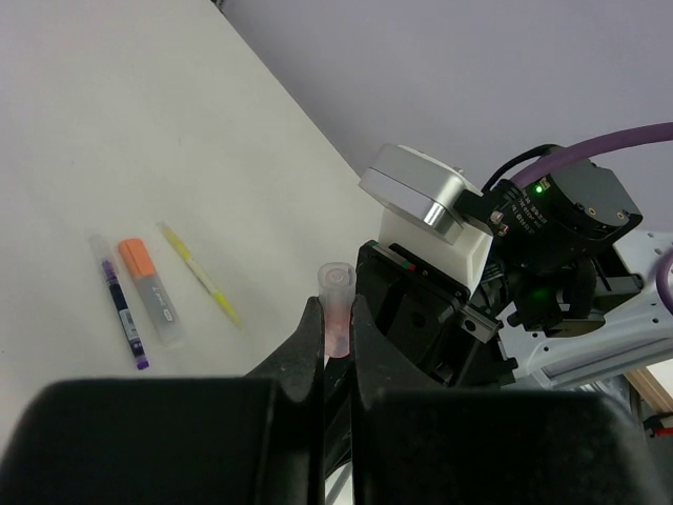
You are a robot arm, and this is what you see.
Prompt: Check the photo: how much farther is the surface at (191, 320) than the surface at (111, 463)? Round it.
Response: 0.40 m.

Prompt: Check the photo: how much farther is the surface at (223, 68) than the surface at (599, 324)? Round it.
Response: 0.40 m.

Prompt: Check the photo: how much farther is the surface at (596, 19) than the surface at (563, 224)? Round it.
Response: 0.34 m.

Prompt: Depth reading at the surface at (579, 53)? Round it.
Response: I'd say 0.58 m.

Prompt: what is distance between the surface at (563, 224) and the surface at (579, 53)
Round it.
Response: Roughly 0.51 m in a straight line.

